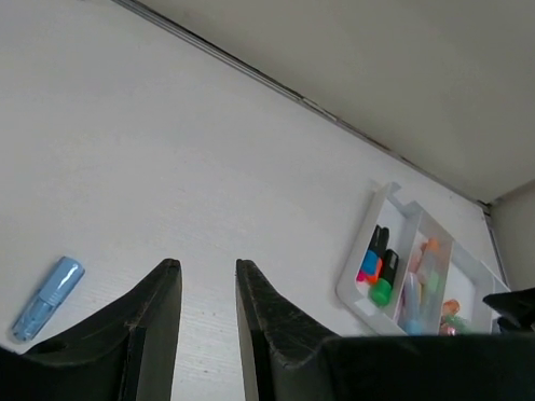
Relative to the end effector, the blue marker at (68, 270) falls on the left.
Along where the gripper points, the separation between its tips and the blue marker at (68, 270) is 13 centimetres.
